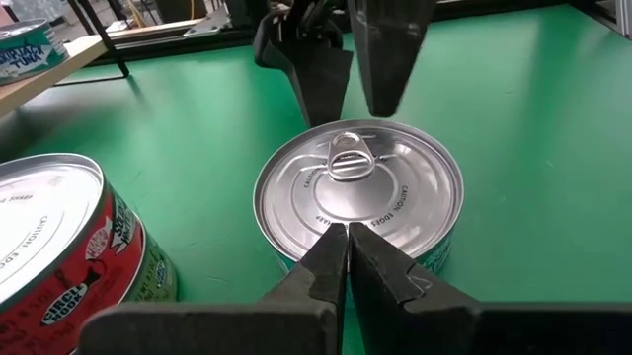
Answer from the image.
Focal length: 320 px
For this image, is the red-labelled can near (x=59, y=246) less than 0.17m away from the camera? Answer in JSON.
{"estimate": true}

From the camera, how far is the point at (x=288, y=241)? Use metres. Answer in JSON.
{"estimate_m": 0.123}

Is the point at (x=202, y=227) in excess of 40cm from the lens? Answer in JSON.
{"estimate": false}

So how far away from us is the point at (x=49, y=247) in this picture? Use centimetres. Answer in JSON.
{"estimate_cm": 9.5}

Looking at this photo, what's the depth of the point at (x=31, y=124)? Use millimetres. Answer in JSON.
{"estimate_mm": 319}

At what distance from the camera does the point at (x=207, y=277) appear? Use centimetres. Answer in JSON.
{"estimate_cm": 15.0}

